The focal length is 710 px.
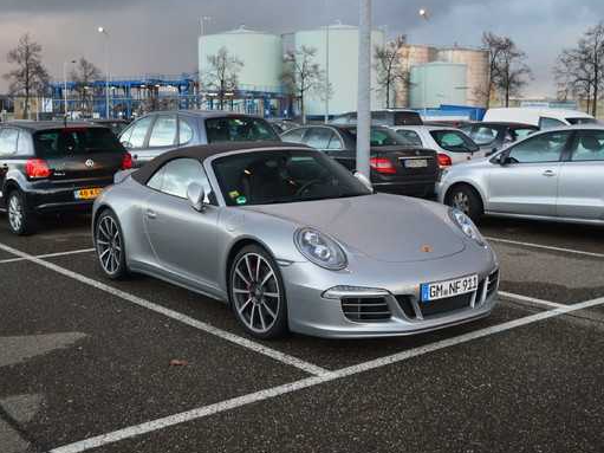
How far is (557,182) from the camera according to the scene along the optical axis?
954cm

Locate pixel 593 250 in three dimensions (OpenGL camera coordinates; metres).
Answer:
(3.59, -0.29, -8.84)

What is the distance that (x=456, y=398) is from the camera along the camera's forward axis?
4068mm

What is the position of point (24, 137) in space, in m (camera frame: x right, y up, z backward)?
(-3.91, 1.25, -9.86)

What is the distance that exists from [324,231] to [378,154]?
23.6 feet

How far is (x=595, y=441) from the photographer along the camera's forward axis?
138 inches

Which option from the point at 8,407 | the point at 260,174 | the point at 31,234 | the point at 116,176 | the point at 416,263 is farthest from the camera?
the point at 31,234

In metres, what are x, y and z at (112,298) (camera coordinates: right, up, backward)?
(-1.70, -0.65, -6.33)

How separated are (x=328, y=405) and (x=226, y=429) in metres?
0.63

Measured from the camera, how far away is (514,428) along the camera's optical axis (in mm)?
3655

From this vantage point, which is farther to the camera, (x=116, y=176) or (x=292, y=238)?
(x=116, y=176)

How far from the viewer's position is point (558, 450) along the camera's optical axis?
3415mm

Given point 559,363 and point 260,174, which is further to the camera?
point 260,174

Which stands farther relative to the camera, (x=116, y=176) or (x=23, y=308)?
(x=116, y=176)

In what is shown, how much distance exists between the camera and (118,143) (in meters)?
10.3

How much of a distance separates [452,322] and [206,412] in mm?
1761

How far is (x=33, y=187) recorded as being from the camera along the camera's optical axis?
31.2ft

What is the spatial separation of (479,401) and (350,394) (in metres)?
0.72

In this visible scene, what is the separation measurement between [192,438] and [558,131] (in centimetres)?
778

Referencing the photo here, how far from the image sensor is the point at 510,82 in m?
69.2

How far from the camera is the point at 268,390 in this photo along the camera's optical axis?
13.7 ft

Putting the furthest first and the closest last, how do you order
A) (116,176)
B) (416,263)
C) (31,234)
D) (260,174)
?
(31,234), (116,176), (260,174), (416,263)

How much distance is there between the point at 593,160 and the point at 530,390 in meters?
5.94
